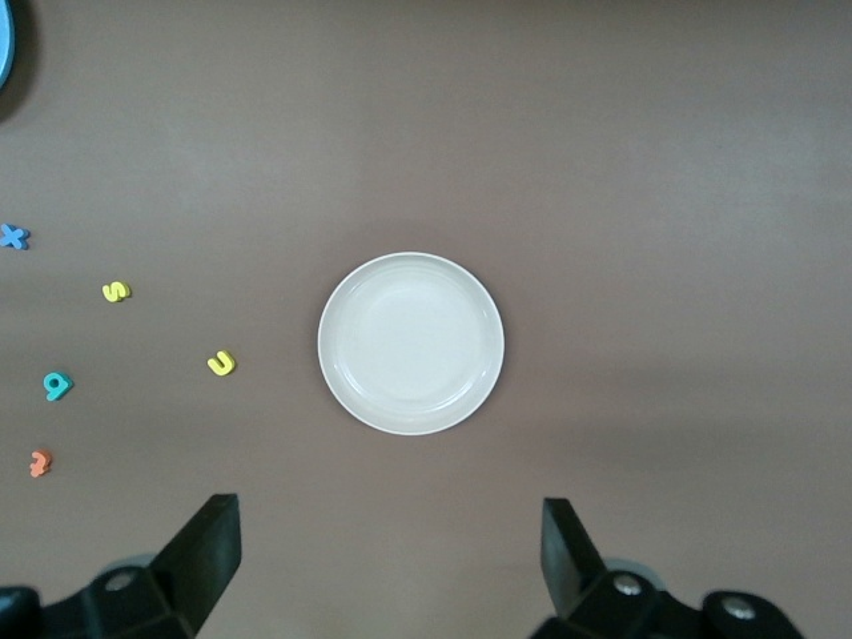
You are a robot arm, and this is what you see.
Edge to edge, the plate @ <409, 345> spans 19.8 cm.
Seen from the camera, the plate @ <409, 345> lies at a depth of 57.0 cm.
